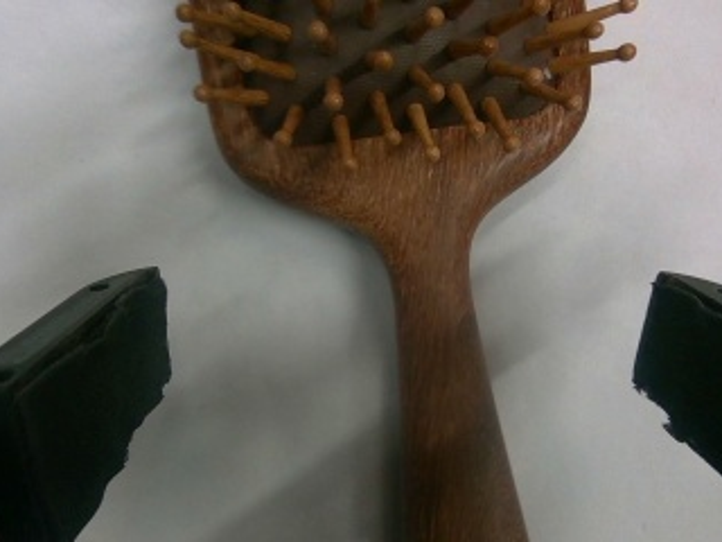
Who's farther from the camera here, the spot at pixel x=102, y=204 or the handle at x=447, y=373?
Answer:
Probably the spot at pixel x=102, y=204.
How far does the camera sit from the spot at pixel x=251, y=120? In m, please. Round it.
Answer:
Somewhere near 0.09 m.
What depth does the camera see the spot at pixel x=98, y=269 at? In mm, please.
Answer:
That's 115 mm.
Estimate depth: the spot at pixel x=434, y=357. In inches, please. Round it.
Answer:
Its depth is about 4 in.
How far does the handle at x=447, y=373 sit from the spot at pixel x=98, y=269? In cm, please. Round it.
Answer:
That's roughly 8 cm.
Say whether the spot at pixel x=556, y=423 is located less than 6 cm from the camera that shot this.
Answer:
Nope.
